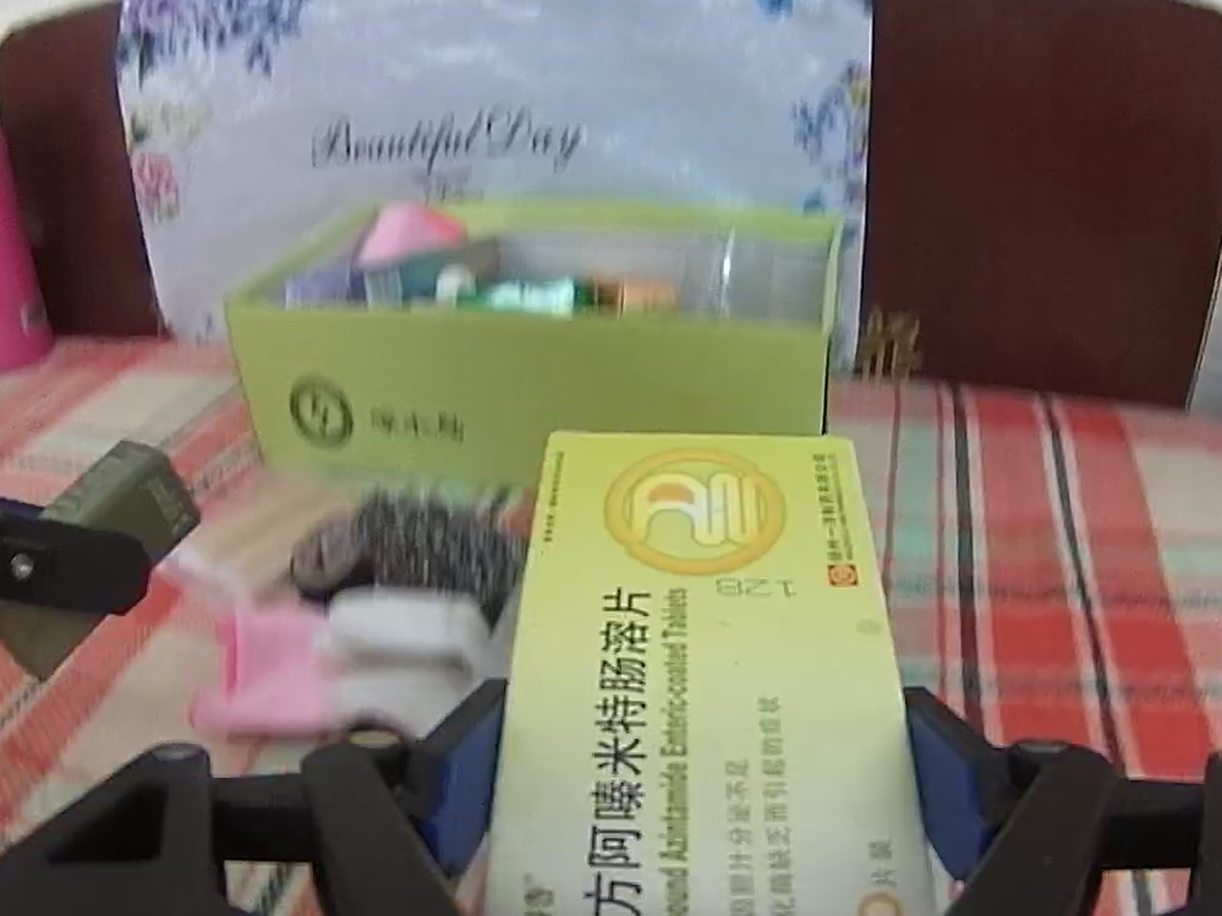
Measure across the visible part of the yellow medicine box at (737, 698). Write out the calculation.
Real size ≈ 5.9 cm
Opposite edges: (509, 698), (902, 698)
Apparent size = 902 − 509 = 393 px
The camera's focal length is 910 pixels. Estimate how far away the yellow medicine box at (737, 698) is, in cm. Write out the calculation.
Depth = focal length × real size / apparent size = 910 × 5.9 / 393 = 13.7 cm
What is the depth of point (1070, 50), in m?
0.410
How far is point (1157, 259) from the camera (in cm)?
45.5
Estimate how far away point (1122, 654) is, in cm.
32.1
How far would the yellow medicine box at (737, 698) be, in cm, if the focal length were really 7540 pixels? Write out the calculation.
Depth = focal length × real size / apparent size = 7540 × 5.9 / 393 = 113.2 cm
